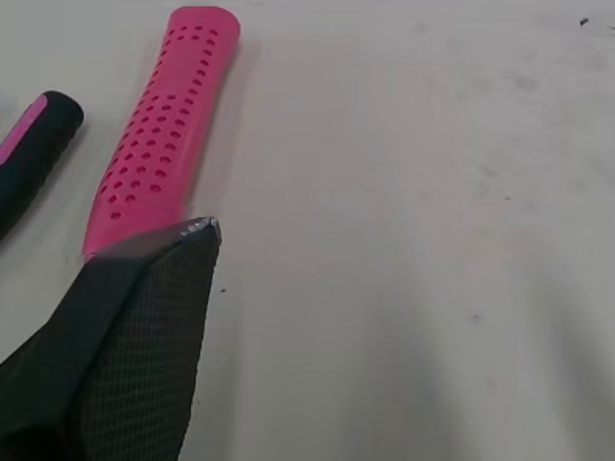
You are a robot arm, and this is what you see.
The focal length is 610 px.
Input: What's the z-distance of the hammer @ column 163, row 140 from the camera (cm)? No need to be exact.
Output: The camera is 17 cm from the hammer @ column 163, row 140.
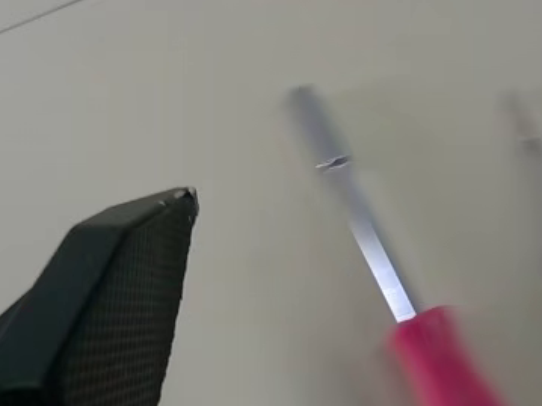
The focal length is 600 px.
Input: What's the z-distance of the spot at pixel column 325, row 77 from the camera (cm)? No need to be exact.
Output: The camera is 21 cm from the spot at pixel column 325, row 77.
